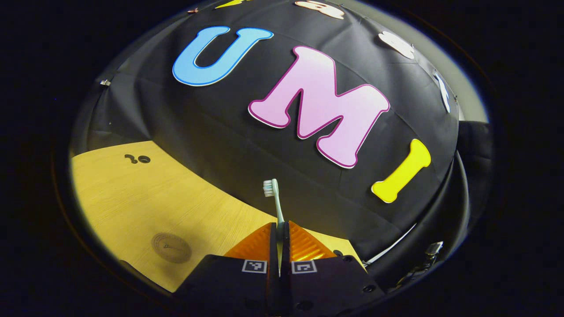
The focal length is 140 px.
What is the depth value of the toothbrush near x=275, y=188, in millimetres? 168 millimetres
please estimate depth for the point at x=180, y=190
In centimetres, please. 35.9 centimetres
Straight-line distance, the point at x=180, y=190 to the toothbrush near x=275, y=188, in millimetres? 375 millimetres
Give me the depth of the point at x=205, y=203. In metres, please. 0.384 metres
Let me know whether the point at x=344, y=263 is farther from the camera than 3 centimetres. Yes
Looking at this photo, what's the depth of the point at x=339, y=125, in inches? 14.8 inches
